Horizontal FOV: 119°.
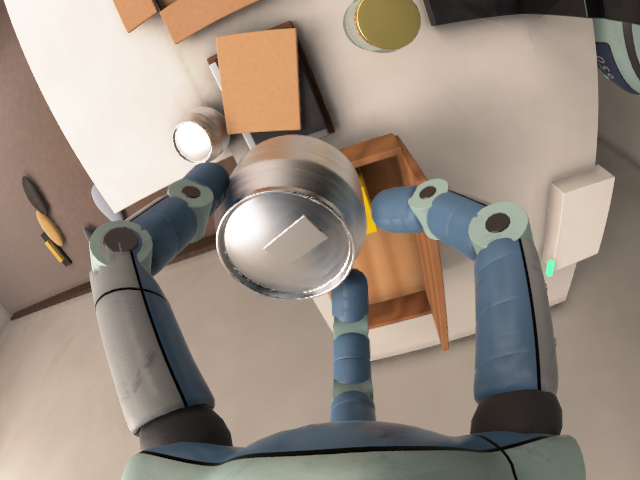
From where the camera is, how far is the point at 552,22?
10.01 inches

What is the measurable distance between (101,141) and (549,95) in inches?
26.54

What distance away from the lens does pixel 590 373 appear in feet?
1.438

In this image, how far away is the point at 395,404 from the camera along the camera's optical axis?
0.600m

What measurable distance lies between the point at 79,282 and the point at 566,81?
2659mm

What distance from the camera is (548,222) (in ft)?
1.461

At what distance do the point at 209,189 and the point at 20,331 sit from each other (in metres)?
3.300

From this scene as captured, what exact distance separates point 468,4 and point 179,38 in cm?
33.8

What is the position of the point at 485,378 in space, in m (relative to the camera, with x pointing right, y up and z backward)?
(0.032, -0.027, -0.049)

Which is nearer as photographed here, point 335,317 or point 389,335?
point 335,317

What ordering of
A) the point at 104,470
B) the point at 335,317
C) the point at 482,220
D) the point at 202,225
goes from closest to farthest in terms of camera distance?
the point at 482,220 < the point at 202,225 < the point at 335,317 < the point at 104,470

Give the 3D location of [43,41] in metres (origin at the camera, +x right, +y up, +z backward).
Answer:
(-0.428, 0.307, -0.264)

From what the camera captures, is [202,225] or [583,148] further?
[583,148]

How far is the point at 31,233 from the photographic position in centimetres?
151.1

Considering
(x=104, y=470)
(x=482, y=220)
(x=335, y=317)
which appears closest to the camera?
(x=482, y=220)

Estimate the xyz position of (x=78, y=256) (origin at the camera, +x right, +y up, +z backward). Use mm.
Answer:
(-1625, -111, -1626)

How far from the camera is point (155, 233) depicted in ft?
0.251

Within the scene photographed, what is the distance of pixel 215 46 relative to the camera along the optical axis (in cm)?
30.5

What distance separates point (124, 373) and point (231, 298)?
3.640 ft

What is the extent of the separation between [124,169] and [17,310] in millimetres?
3595

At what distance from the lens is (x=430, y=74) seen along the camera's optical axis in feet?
1.063

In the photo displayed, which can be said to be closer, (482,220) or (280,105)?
(482,220)

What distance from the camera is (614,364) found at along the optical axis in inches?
16.39
